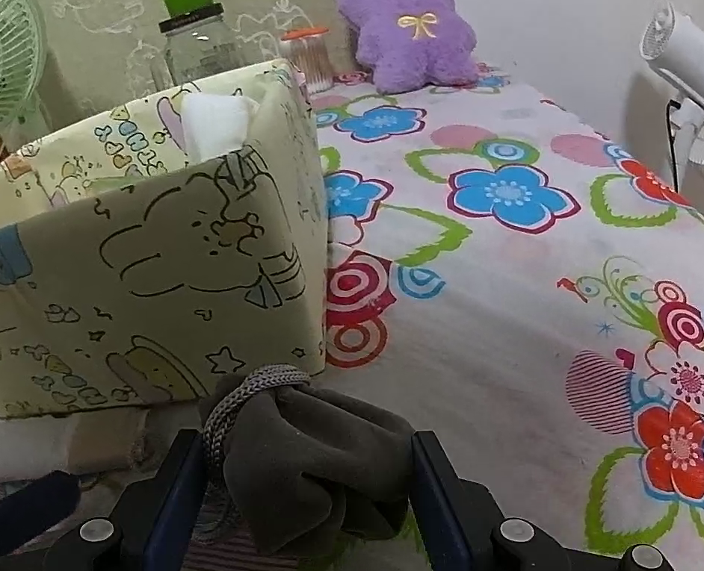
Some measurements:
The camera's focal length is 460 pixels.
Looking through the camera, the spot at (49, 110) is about 544 mm away.
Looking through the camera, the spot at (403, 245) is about 242 mm away.
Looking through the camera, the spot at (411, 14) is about 435 mm away.
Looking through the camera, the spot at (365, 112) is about 426 mm away.
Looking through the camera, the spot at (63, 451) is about 151 mm away.
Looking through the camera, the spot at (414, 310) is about 202 mm away.
